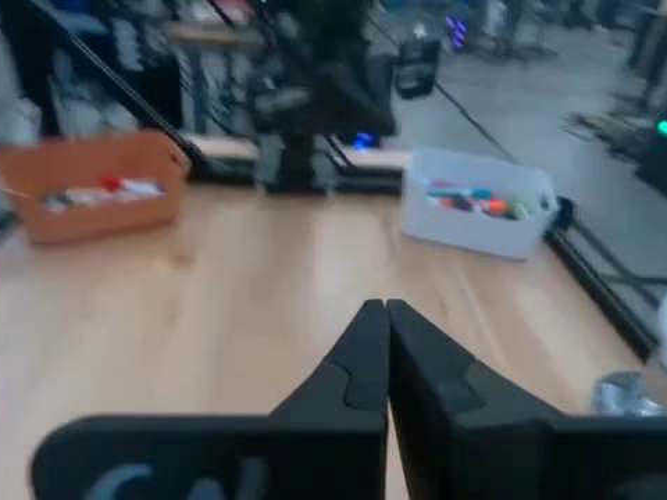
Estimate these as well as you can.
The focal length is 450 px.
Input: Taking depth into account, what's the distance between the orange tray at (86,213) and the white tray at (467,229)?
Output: 45.6 cm
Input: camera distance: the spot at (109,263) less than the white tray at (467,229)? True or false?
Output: True
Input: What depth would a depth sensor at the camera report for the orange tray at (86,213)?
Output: 51.2 cm
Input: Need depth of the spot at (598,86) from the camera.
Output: 425.6 cm
